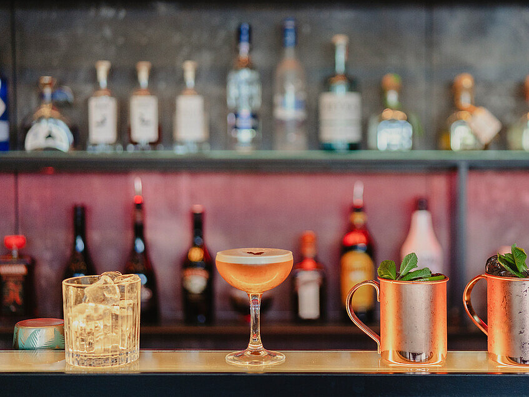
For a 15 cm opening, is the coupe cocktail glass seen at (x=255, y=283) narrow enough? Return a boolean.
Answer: True
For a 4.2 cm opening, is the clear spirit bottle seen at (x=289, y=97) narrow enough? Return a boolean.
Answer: False
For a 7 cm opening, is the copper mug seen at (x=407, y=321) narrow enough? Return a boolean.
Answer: False
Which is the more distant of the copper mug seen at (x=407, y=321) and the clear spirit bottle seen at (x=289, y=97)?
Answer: clear spirit bottle
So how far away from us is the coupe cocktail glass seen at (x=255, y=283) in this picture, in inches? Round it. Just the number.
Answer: 52
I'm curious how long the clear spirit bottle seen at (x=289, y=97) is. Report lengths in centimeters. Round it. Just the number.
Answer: 29
